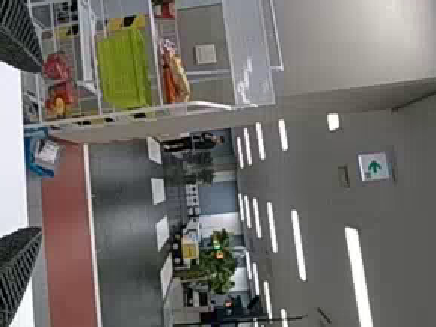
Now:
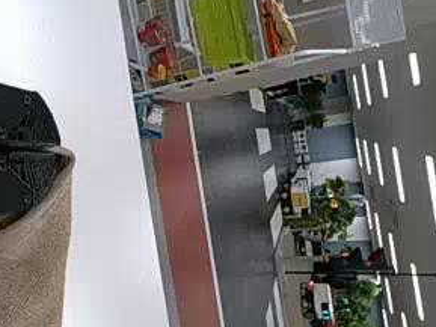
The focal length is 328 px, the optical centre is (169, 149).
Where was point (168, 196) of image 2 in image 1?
[55, 241]
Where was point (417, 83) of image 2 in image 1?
[285, 148]
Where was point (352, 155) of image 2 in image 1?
[235, 210]
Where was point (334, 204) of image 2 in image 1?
[219, 255]
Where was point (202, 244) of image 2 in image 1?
[89, 296]
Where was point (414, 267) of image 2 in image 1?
[284, 312]
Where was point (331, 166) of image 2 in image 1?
[218, 219]
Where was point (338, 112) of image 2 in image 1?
[225, 169]
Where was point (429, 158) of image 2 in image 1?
[294, 213]
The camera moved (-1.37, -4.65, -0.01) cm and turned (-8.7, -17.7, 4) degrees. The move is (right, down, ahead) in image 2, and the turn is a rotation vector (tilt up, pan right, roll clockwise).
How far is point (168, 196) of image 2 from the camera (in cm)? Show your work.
In image 1: (55, 241)
Lens distortion: small
Corrected for the turn = (55, 241) rotated by (8.7, 17.7, -4) degrees = (167, 189)
Disparity in y = 189 - 196 = -7 px, too small to triangulate
Depth by eye ≈ 246.9 cm
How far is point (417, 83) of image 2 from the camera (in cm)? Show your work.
In image 1: (285, 148)
Lens distortion: small
Corrected for the turn = (285, 148) rotated by (8.7, 17.7, -4) degrees = (419, 79)
Disparity in y = 79 - 83 = -4 px, too small to triangulate
Depth by eye ≈ 528.0 cm
